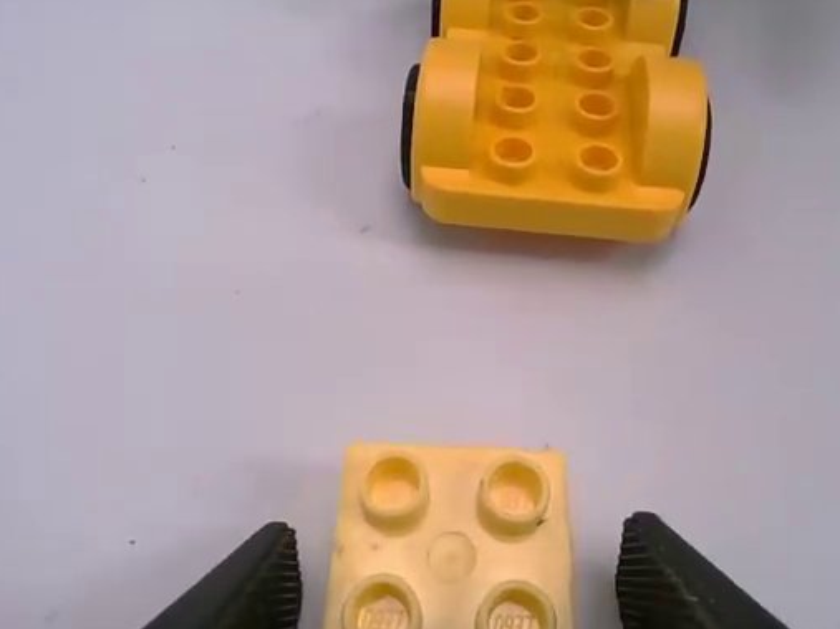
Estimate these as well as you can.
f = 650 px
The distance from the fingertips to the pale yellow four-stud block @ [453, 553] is 0.5 inches.
